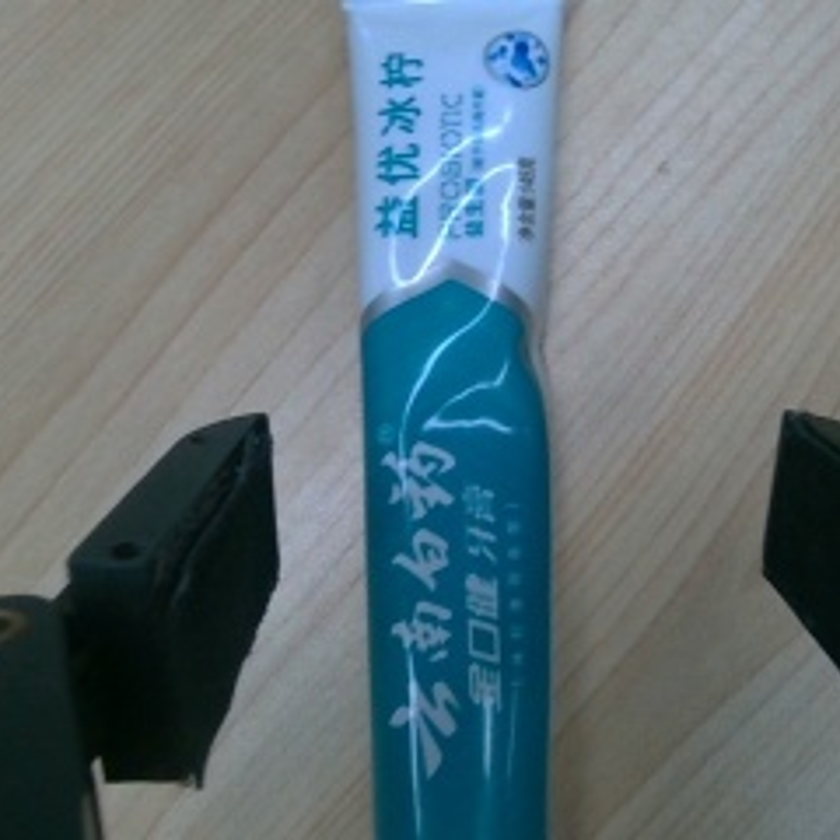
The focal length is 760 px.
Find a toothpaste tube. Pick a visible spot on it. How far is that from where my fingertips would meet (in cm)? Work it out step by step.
Where the fingertips would meet: at (506, 470), depth: about 11.4 cm
Toothpaste tube: at (453, 61), depth: about 14.7 cm
Forward = object depth - fingertip depth = 14.7 - 11.4 = 3.3 cm
Right of the fingertips: about -0.7 cm
Down from the fingertips: about -7.7 cm
Distance = sqrt(forward^2 + right^2 + down^2) = sqrt(3.3^2 + (-0.7)^2 + (-7.7)^2) = 8.4 cm
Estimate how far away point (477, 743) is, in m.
0.126
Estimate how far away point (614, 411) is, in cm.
15.3
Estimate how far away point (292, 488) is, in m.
0.160
